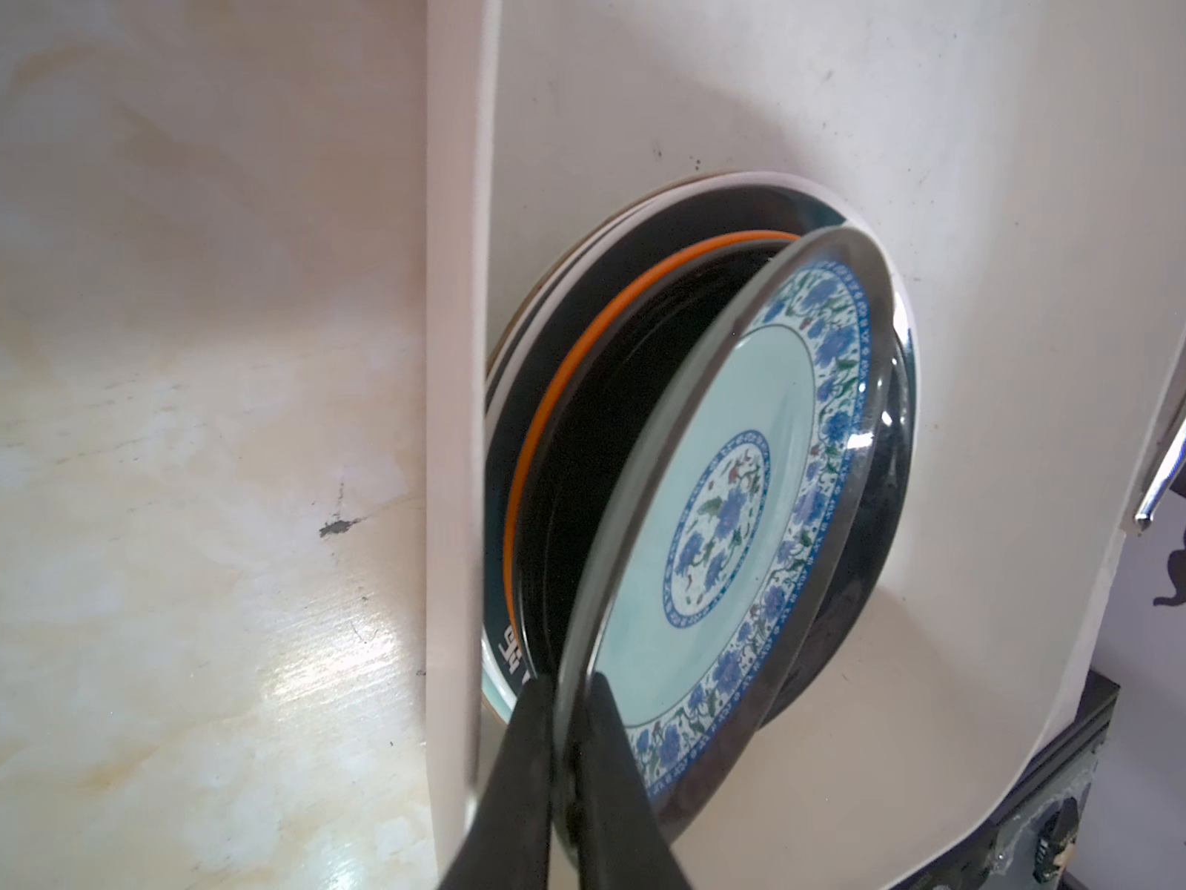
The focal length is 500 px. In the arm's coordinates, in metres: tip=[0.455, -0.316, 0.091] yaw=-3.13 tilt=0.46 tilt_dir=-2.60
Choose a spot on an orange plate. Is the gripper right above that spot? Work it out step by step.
Orange plate: pixel (718, 242)
Where the gripper would land: (507, 633)
Error right in the image ≈ 0.061 m
Error up in the image ≈ 0.085 m
Image right, in the arm's axes = (cos(yaw), sin(yaw)) = (cos(-3.13), sin(-3.13)) = (-1.000, -0.012)
Image up, in the arm's axes = (-sin(yaw), cos(yaw)) = (0.012, -1.000)
Move = error right × image right + error up × image up = 0.061 × (-1.000, -0.012) + 0.085 × (0.012, -1.000) = (-0.060, -0.086) m
New position = tip + move = (0.455, -0.316) + (-0.060, -0.086) = (0.395, -0.402) m
Distance to move = √((-0.060)² + (-0.086)²) = 0.105 m
Lined up (within 0.02 m)? 0.105 ≥ 0.02, so no
